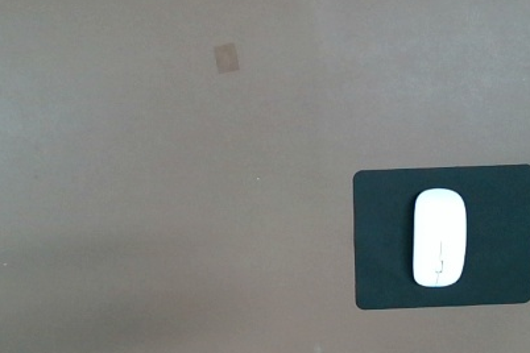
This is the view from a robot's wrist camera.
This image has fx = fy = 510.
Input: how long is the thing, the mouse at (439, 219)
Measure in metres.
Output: 0.111 m.
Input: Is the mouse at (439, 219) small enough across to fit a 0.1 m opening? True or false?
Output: True.
